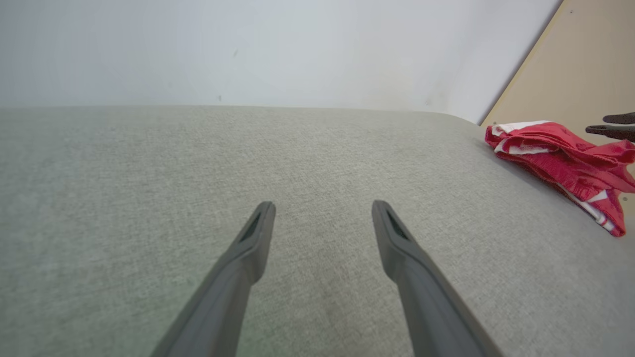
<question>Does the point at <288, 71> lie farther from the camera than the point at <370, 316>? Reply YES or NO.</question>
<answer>YES.</answer>
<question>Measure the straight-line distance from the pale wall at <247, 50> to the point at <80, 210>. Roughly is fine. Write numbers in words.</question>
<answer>Forty-two centimetres.</answer>
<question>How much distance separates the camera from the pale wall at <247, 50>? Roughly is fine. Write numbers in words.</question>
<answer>Forty-five centimetres.</answer>
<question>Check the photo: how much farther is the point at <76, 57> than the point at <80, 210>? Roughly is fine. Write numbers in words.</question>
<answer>Twenty-three centimetres.</answer>
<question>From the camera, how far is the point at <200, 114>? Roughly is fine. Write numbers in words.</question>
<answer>Twenty-two centimetres.</answer>
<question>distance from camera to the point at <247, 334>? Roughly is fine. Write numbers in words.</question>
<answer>Nine centimetres.</answer>
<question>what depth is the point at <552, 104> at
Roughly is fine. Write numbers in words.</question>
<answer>Eighty-six centimetres.</answer>
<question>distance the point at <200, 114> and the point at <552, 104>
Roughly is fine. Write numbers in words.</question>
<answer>One hundred nineteen centimetres.</answer>
